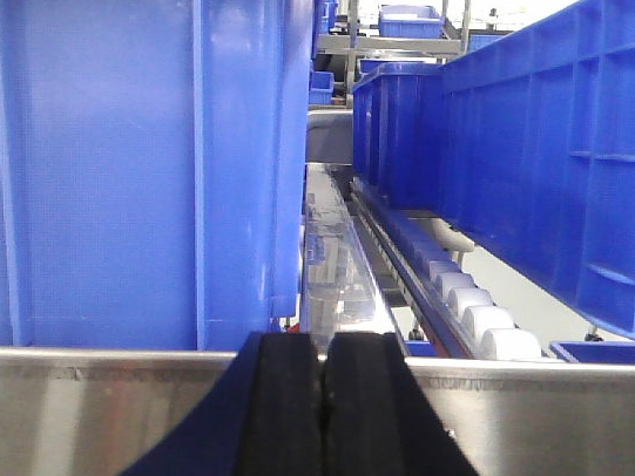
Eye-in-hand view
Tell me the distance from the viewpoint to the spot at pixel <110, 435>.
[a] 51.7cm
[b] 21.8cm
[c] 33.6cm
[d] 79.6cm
b
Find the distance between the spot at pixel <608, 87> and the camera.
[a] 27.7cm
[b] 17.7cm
a
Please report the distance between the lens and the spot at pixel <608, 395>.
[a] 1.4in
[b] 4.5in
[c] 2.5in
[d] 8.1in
d
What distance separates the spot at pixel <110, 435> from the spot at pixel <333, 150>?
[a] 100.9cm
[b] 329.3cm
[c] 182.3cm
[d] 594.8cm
a
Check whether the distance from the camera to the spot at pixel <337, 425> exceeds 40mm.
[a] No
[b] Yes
b
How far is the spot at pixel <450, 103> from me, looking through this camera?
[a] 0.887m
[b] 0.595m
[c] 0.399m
b
